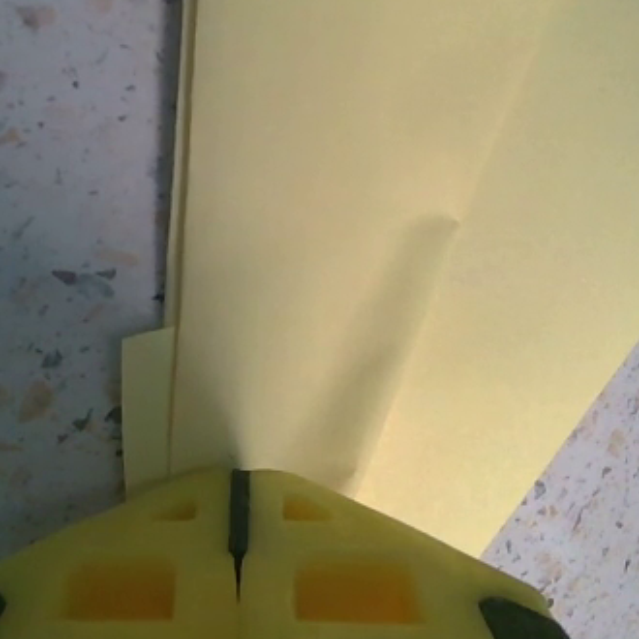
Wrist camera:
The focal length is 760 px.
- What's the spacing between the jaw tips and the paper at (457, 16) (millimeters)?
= 68
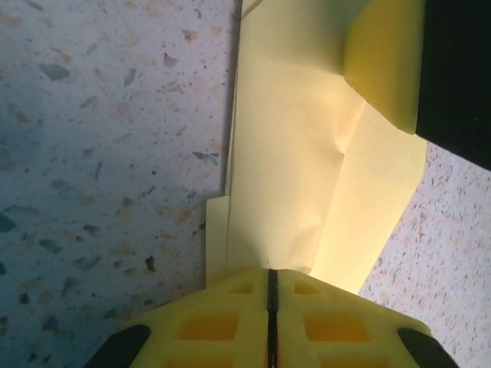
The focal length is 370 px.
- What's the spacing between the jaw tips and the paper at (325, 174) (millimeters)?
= 36
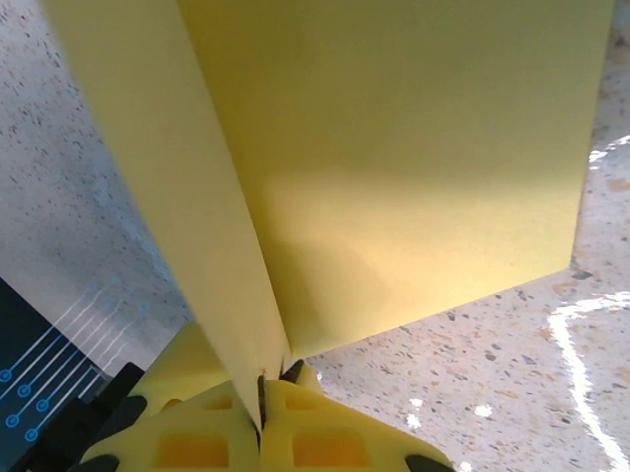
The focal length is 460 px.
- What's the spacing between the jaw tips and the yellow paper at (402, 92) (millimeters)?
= 66
